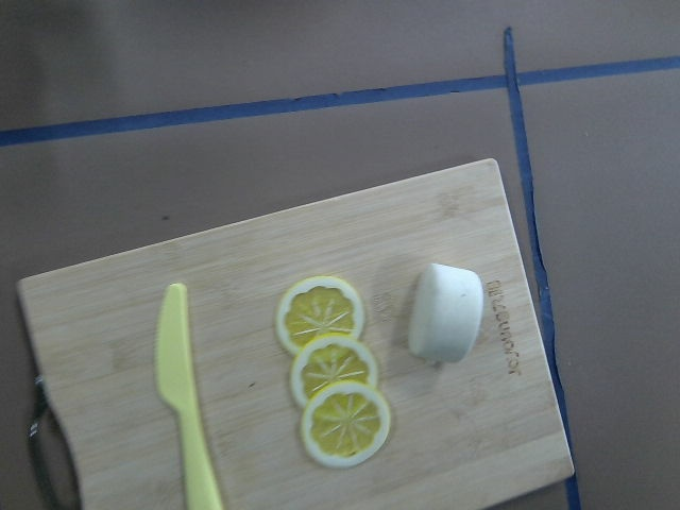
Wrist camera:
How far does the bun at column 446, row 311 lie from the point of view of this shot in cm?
30.6 centimetres
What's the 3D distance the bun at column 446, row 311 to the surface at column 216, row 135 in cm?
19.7 centimetres
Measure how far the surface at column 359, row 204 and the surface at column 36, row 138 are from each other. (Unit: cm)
22.1 centimetres
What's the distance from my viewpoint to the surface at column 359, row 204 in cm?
34.4 centimetres
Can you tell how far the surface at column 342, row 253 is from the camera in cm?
34.1 centimetres
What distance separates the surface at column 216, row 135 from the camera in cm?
34.5 centimetres
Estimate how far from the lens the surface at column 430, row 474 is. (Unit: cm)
34.8 centimetres
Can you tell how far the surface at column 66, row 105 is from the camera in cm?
33.2 centimetres
